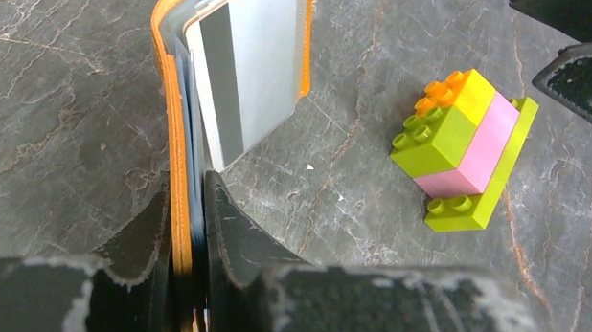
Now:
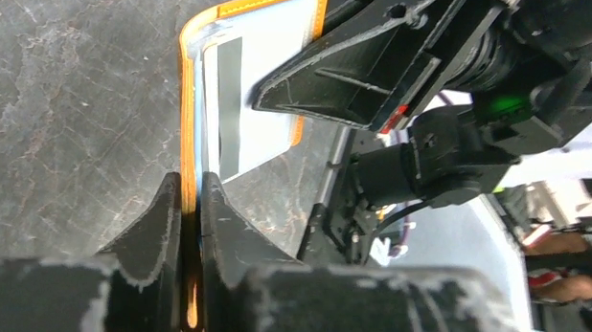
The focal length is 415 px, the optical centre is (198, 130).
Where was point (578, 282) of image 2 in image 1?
out of view
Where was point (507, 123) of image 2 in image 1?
out of view
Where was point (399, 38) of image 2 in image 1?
moved
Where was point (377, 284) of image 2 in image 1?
on the gripper
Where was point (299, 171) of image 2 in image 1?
[572, 316]
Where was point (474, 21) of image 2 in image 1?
out of view
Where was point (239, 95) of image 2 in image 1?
moved
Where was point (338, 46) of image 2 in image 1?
out of view
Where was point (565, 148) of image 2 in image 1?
out of view
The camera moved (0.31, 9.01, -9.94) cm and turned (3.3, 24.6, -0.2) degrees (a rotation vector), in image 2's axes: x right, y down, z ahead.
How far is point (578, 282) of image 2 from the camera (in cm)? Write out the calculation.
Match in image 1: out of view, so can't triangulate
Depth ~ 268.1 cm
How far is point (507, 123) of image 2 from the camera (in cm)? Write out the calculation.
Match in image 1: out of view, so can't triangulate
Depth ~ 28.2 cm
